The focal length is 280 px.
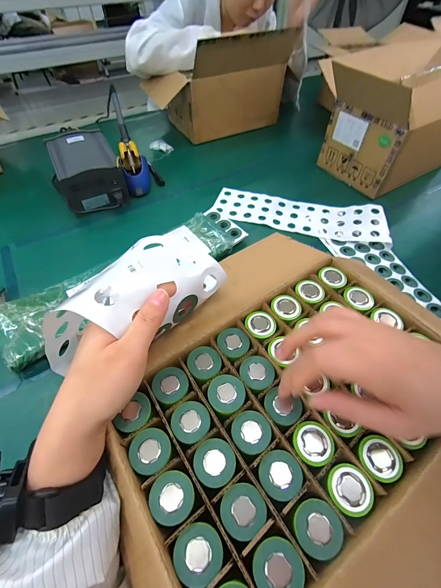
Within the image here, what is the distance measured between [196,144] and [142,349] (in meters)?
0.783

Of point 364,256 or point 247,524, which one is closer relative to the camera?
point 247,524

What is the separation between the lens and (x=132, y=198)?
66.9cm

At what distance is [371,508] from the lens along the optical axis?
20.3cm

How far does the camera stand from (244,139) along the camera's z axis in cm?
86.6

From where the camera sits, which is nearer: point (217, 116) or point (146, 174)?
point (146, 174)

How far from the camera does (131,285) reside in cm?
22.3

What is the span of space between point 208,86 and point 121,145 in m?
0.274

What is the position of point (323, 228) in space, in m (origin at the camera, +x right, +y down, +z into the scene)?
(0.224, -0.142, 0.613)

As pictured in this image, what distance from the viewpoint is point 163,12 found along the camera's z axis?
28.44 inches

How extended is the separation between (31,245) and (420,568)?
72.3 centimetres

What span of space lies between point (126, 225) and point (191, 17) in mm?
647

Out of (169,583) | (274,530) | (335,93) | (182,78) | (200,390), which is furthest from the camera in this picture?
(182,78)

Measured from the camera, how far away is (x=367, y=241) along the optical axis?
1.912ft

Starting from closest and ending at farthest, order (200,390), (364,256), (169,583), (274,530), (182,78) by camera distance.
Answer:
(169,583) < (274,530) < (200,390) < (364,256) < (182,78)

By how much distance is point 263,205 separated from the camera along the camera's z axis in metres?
0.661

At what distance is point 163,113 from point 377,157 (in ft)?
2.303

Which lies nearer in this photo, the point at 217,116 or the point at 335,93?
the point at 335,93

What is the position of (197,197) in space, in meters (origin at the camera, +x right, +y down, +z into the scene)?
(-0.056, -0.232, 0.678)

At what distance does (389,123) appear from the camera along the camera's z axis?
56.6 cm

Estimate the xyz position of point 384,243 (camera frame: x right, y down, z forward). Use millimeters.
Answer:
(332, -102, 568)

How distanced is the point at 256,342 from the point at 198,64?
27.47 inches

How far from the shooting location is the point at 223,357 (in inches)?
10.73
